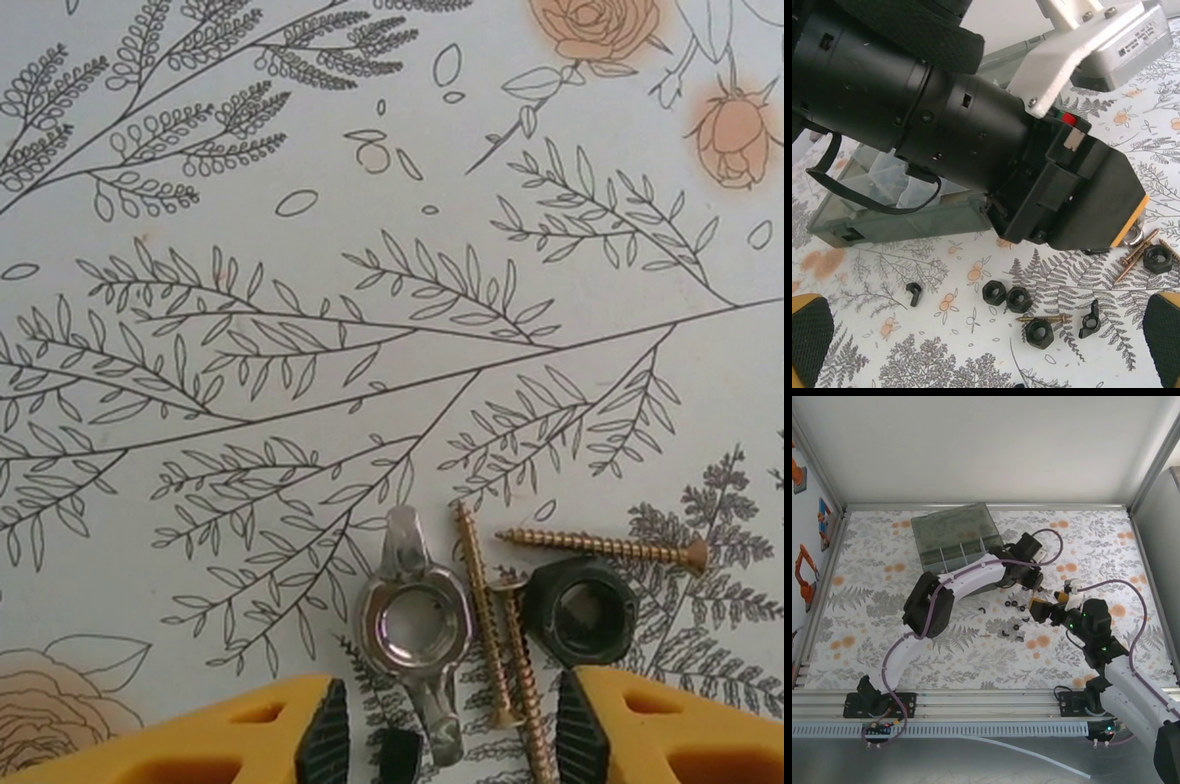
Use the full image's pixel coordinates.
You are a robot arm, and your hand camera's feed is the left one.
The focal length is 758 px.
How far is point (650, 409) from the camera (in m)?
0.144
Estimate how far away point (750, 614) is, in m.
0.145
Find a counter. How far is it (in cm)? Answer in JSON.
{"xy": [181, 389], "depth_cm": 12.8}
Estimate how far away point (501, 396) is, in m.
0.139
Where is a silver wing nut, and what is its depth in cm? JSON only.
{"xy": [405, 624], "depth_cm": 13.0}
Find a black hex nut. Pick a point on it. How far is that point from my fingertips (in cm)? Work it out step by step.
Where the fingertips would meet: at (453, 707), depth: about 9.3 cm
Black hex nut: at (585, 612), depth: about 13.9 cm
Ahead = object depth - fingertip depth = 13.9 - 9.3 = 4.6 cm
Right of the fingertips: about 2.5 cm
Down from the fingertips: about -0.1 cm
Distance = sqrt(ahead^2 + right^2 + down^2) = sqrt(4.6^2 + 2.5^2 + (-0.1)^2) = 5.2 cm
